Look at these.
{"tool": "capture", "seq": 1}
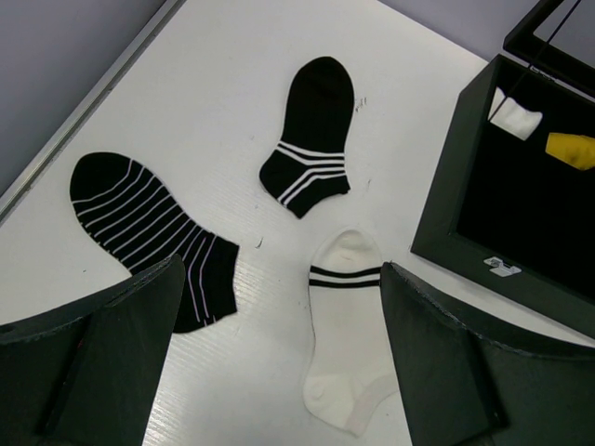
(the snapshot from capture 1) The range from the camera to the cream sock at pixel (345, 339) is 36.1 centimeters.
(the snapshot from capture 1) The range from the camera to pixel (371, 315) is 37.3 centimeters.
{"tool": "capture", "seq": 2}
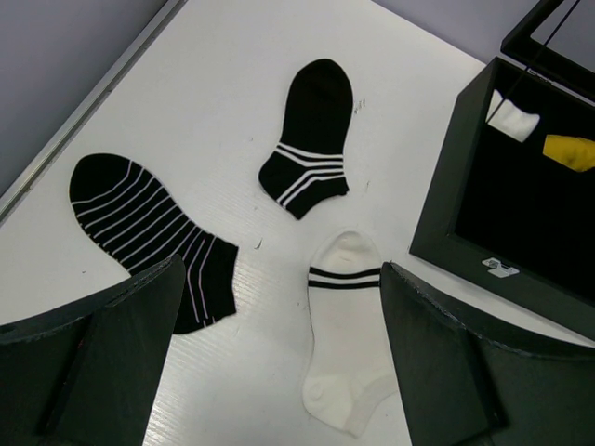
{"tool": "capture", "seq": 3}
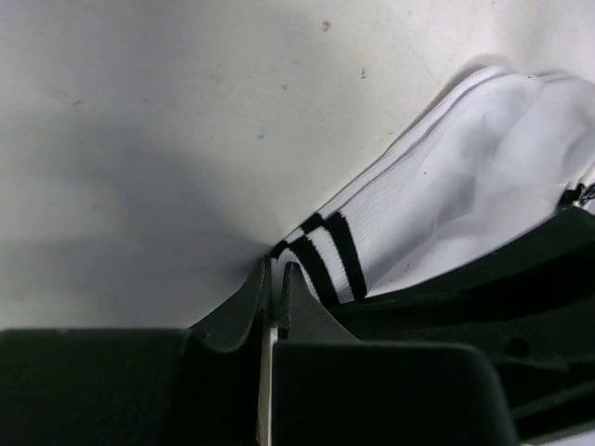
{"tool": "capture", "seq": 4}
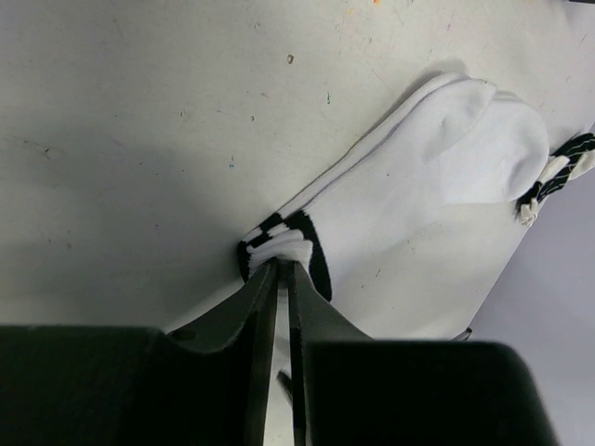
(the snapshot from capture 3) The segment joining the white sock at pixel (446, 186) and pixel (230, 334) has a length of 16.7 centimeters.
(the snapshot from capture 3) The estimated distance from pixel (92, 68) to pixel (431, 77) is 13.5 centimeters.
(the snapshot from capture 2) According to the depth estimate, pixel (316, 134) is 42.1 centimeters from the camera.
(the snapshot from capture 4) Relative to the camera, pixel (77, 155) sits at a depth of 9.0 centimeters.
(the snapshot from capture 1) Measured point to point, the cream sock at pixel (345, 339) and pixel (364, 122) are 25.5 centimeters apart.
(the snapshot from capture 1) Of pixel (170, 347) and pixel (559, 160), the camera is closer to pixel (170, 347).
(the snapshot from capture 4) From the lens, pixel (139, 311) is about 12.8 centimeters away.
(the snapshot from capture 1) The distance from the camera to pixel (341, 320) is 36.6 centimeters.
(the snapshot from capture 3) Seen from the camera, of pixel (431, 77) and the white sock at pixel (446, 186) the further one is the white sock at pixel (446, 186).
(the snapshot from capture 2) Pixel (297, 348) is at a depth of 35.5 centimeters.
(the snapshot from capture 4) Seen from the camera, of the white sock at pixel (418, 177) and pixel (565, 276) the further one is pixel (565, 276).
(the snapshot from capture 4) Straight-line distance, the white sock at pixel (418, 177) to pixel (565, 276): 53.2 centimeters.
